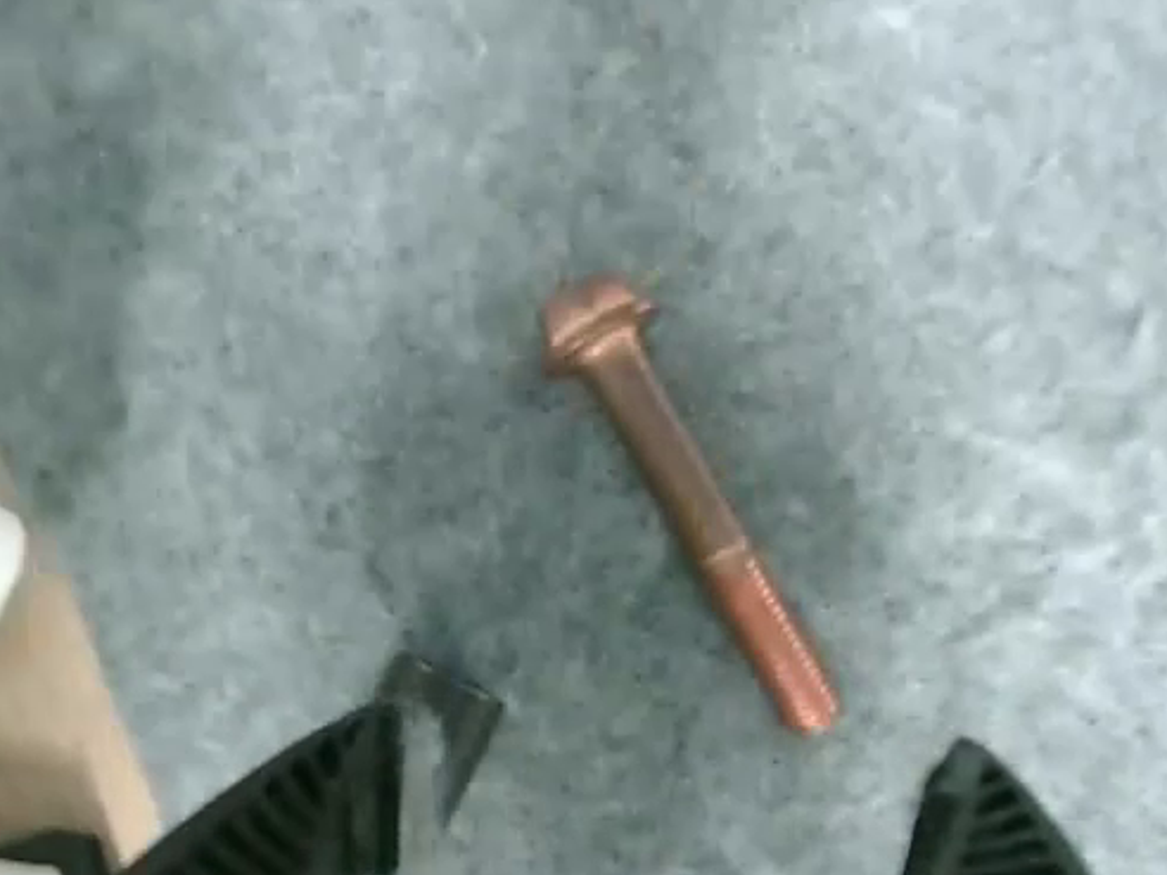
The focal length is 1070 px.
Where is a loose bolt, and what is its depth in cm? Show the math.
Pixel: (689, 501)
Endpoints: (574, 286), (785, 724)
Apparent span = √((785 − 574)² + (724 − 286)²) = 486 px
Actual span ≈ 7.0 cm
Depth = focal length × actual span ÷ apparent span = 1070 × 7.0 ÷ 486 = 15.4 cm
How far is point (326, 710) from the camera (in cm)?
15.7
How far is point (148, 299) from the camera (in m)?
0.17
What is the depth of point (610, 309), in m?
0.15
